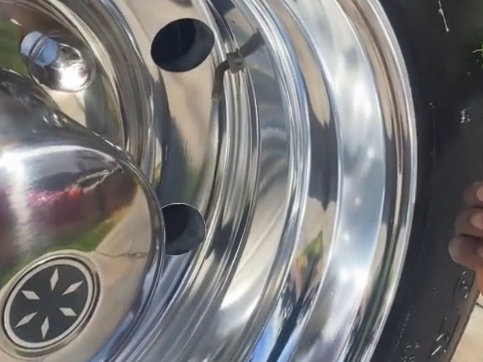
Prompt: If you measured straight from the lug nut seen at (57,60) to the wheel center cap seen at (50,305) with a ruler, what would you get in cm? Roughly is fine. Reply in plain English.
Response: As the crow flies, the lug nut seen at (57,60) to the wheel center cap seen at (50,305) is 19 centimeters.

Prompt: What width must the gripper clear to close on the wheel center cap seen at (50,305) in cm? Roughly is fine. Reply in plain English.
Response: The width of the wheel center cap seen at (50,305) is 8 centimeters.

Prompt: gripper aperture needed for the lug nut seen at (57,60) in cm? Roughly is fine. Reply in plain English.
Response: From the image, the width of the lug nut seen at (57,60) is estimated at 4 centimeters.

Prompt: What is the depth value of the lug nut seen at (57,60) in cm? Roughly is fine. Reply in plain English.
Response: Along the camera's viewing axis, the lug nut seen at (57,60) is 110 centimeters out.

Prompt: Distance of the wheel center cap seen at (50,305) from the lens in cm? Roughly is fine. Reply in plain English.
Response: The distance from the camera to the wheel center cap seen at (50,305) is 103 centimeters.

